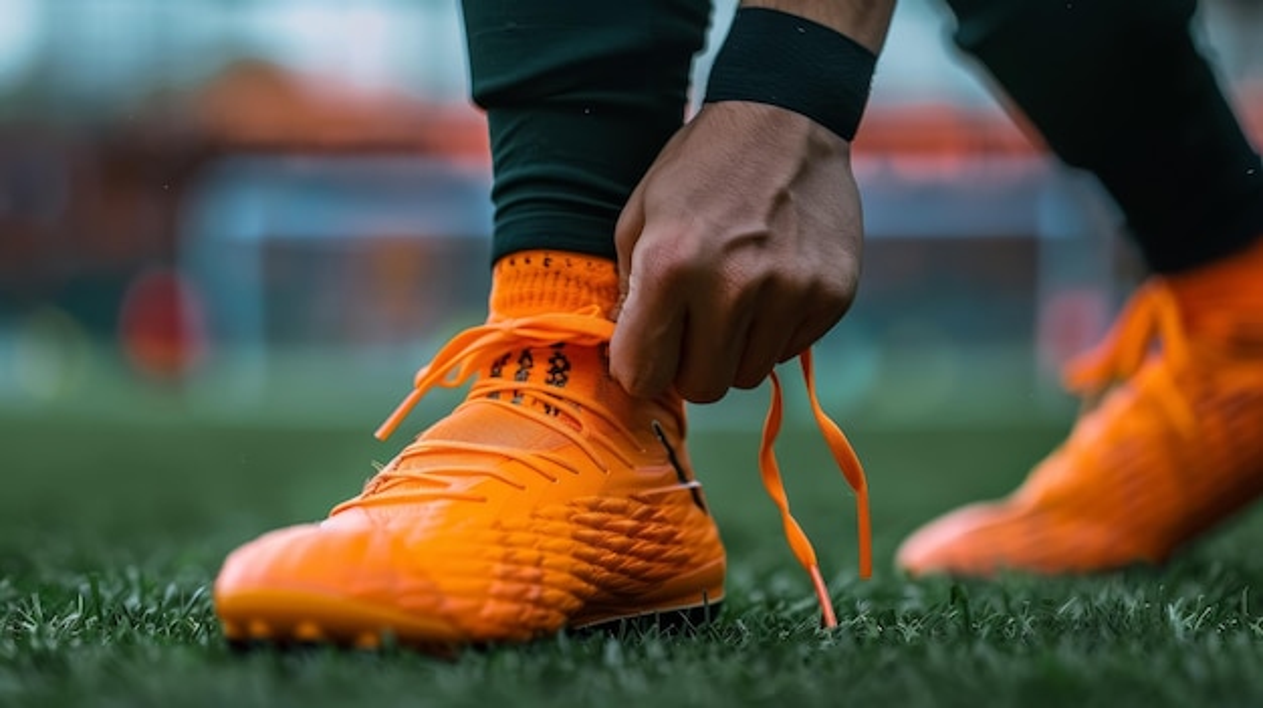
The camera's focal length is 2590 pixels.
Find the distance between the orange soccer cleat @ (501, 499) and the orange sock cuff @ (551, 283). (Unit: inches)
about 5.7 inches
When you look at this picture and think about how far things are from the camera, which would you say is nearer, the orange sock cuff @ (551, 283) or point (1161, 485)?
the orange sock cuff @ (551, 283)
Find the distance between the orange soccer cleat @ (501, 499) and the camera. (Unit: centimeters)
about 136.6 centimeters
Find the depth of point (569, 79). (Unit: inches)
about 57.4 inches
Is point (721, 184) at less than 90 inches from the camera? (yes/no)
yes
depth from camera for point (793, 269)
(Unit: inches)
about 52.4 inches
